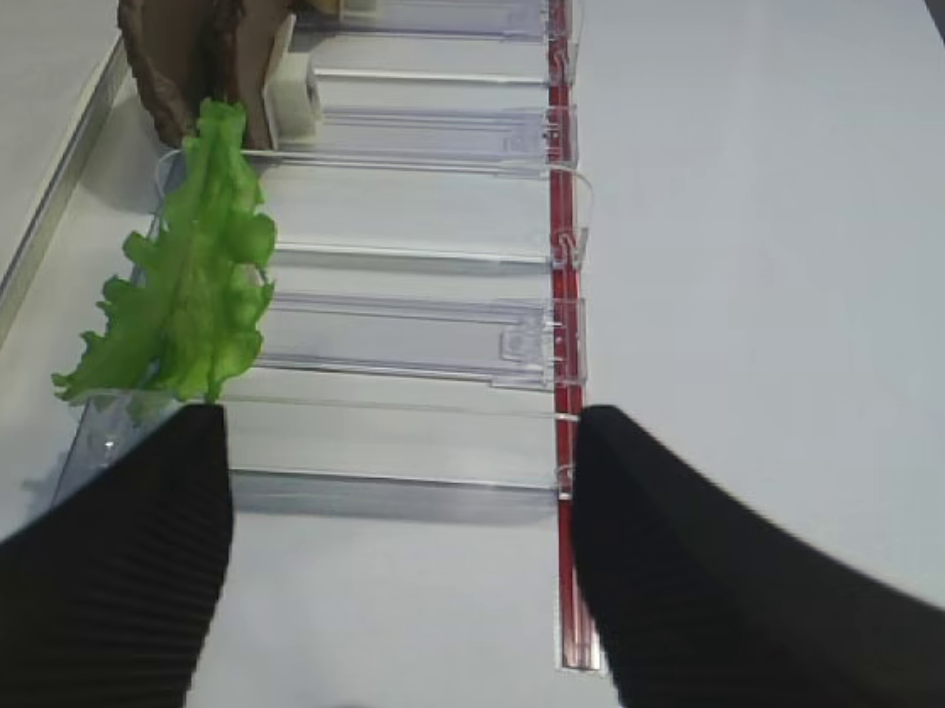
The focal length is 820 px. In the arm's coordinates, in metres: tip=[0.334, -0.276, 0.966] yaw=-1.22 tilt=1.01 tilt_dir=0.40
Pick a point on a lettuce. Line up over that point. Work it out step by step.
Lettuce: at (183, 293)
Going straight down, the gripper lands at: (443, 703)
Offset right in the picture ≈ -0.076 m
Offset up in the picture ≈ 0.104 m
Picture right, in the arm's axes = (cos(yaw), sin(yaw)) = (cos(-1.22), sin(-1.22)) = (0.344, -0.939)
Picture up, in the arm's axes = (-sin(yaw), cos(yaw)) = (0.939, 0.344)
Move = offset right × picture right + offset up × picture up = -0.076 × (0.344, -0.939) + 0.104 × (0.939, 0.344) = (0.072, 0.107) m
Goal = tip + move = (0.334, -0.276) + (0.072, 0.107) = (0.406, -0.169) m
Length of the move = √(0.072² + 0.107²) = 0.129 m
Lined up to begin with (within 0.02 m)? 0.129 ≥ 0.02, so no
